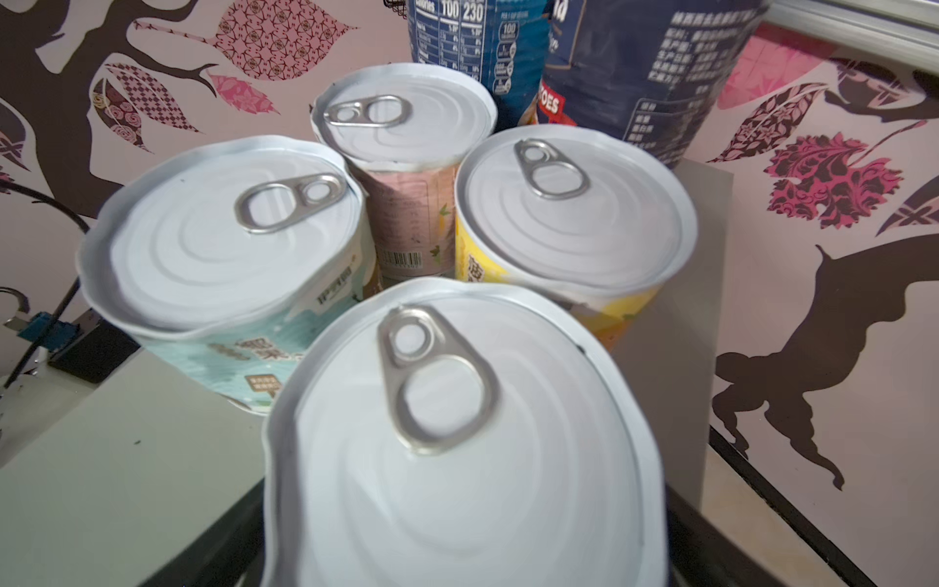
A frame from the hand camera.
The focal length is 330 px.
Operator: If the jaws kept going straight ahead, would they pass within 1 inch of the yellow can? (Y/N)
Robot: N
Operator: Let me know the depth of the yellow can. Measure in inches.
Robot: 4.0 inches
